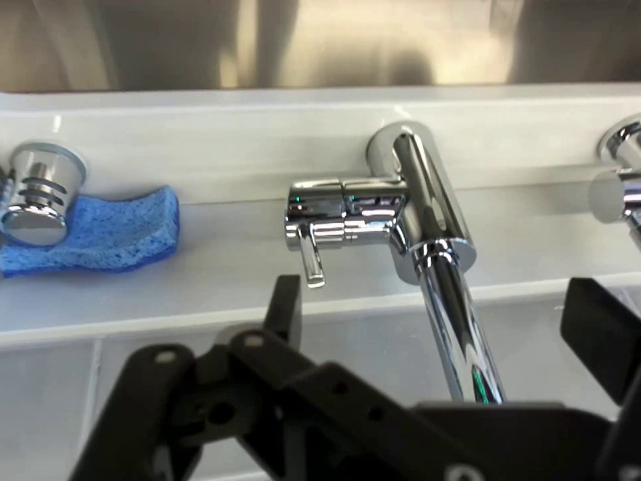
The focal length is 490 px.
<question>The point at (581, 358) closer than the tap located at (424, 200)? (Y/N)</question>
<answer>Y</answer>
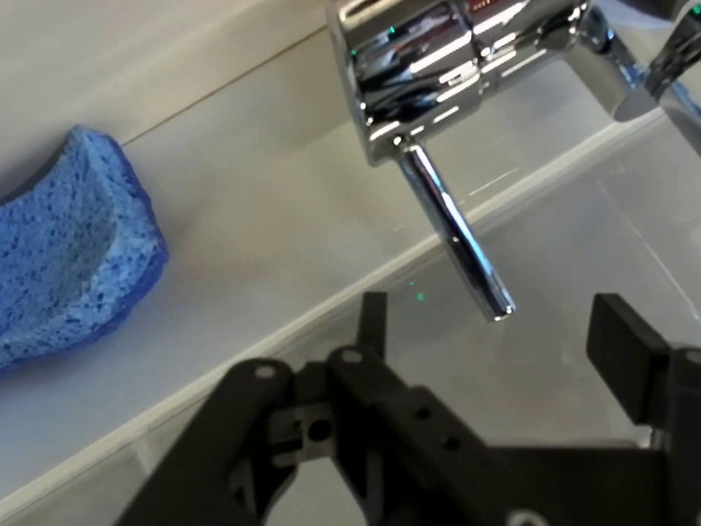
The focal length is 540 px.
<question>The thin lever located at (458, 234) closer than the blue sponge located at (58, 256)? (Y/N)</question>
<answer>Y</answer>
